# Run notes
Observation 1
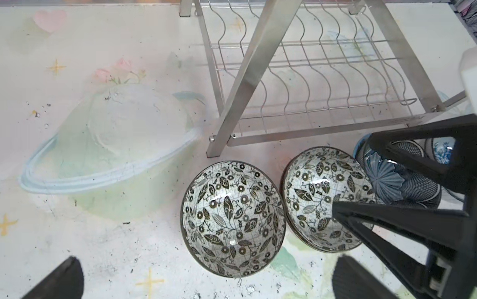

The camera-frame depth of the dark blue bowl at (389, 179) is 432 mm.
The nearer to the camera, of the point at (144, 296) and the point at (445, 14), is the point at (144, 296).
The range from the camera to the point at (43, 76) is 358 mm.
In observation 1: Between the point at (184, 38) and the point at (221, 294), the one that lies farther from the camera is the point at (184, 38).
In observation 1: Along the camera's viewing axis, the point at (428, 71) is 583 mm out.
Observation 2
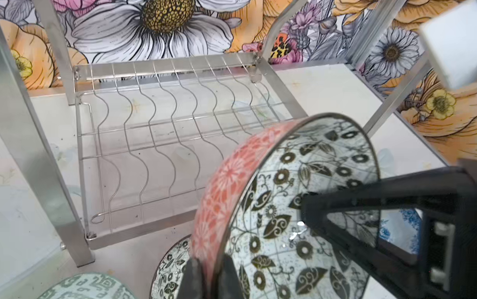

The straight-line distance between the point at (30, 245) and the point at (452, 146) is 836 mm.
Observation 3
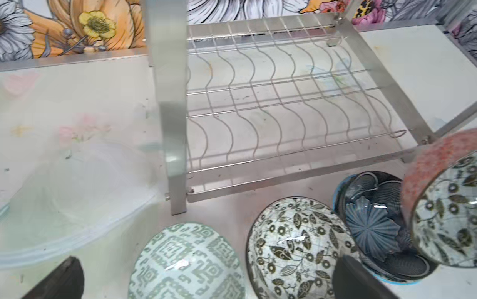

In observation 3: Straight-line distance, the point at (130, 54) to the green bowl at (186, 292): 397 mm.
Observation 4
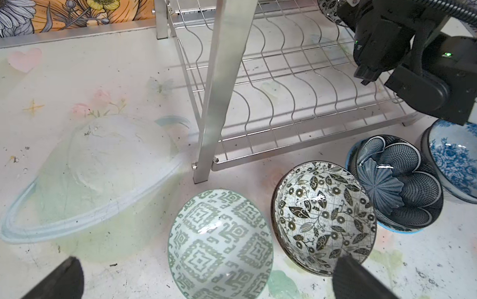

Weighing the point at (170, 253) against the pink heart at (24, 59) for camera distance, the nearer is the point at (170, 253).
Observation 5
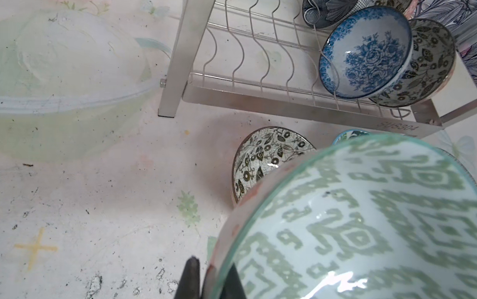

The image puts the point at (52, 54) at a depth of 275 mm.
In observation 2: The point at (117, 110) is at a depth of 450 mm.
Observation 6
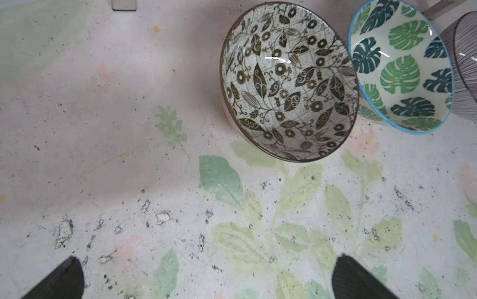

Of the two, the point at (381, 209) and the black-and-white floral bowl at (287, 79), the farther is the point at (381, 209).
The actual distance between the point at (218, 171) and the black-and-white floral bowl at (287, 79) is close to 104 mm.
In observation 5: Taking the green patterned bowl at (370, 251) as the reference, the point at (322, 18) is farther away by 299 mm.
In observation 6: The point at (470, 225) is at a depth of 330 mm.
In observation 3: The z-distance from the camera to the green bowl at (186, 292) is 314 mm.
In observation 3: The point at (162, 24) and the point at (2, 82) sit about 463 mm from each other.
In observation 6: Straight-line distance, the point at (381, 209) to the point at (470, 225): 125 mm.
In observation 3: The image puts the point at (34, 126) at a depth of 372 mm.
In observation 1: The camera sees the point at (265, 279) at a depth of 359 mm.
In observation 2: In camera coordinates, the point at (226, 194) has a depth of 91 mm.
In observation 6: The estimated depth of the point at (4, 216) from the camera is 165 mm.
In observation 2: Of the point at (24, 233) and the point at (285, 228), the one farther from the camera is the point at (24, 233).
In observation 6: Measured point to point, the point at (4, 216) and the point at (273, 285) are 209 mm apart.
